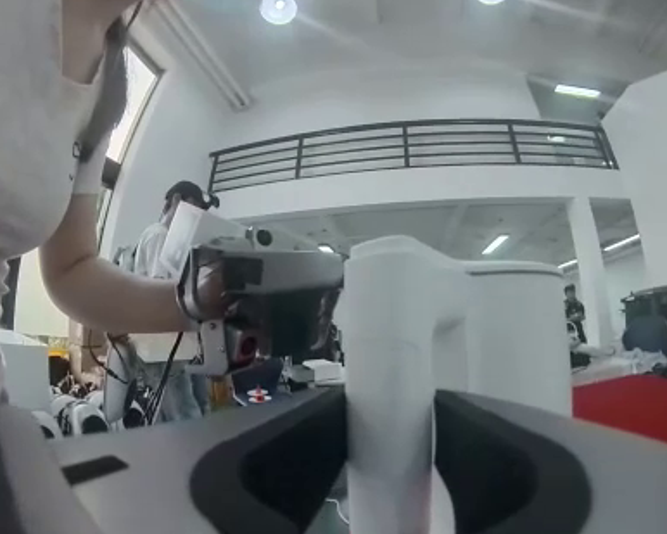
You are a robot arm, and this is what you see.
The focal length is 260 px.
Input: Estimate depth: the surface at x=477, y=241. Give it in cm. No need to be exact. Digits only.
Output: 390
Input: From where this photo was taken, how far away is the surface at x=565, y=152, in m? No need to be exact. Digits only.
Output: 2.32
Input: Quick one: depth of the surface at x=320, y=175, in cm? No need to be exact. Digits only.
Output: 331
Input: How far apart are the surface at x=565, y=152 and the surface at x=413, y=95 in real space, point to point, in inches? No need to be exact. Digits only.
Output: 87
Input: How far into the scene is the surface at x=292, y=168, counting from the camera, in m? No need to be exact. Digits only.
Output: 3.48
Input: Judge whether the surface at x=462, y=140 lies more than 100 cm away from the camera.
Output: yes
